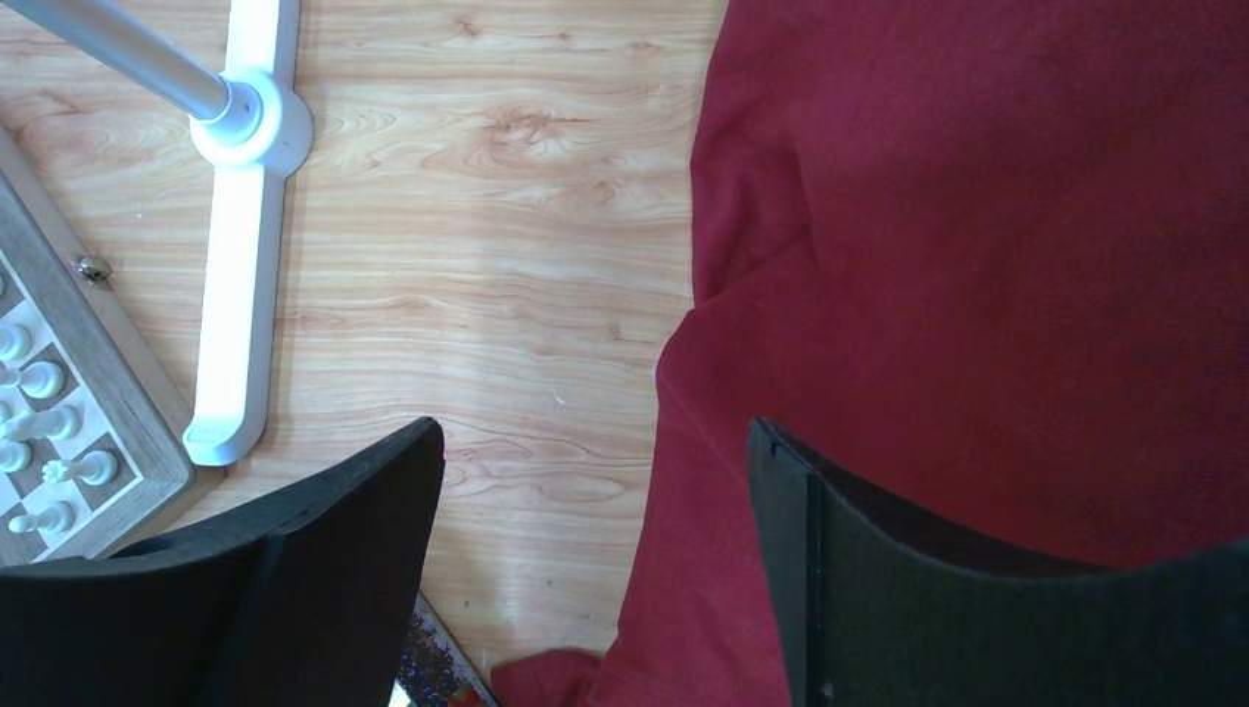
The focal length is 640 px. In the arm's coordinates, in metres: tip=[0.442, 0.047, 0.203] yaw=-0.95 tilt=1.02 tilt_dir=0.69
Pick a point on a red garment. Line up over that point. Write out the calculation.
Red garment: at (1002, 221)
Where the gripper would land: (647, 441)
Offset right in the image: about 0.104 m
Offset up in the image: about 0.055 m
Image right, in the arm's axes = (cos(yaw), sin(yaw)) = (cos(-0.95), sin(-0.95)) = (0.582, -0.813)
Image up, in the arm's axes = (-sin(yaw), cos(yaw)) = (0.813, 0.582)
Move = offset right * image right + offset up * image up = 0.104 * (0.582, -0.813) + 0.055 * (0.813, 0.582) = (0.105, -0.053) m
New position = tip + move = (0.442, 0.047) + (0.105, -0.053) = (0.547, -0.006) m
Distance to move = sqrt(0.105^2 + (-0.053)^2) = 0.118 m
Already lined up (within 0.02 m)? 0.118 >= 0.02, so no
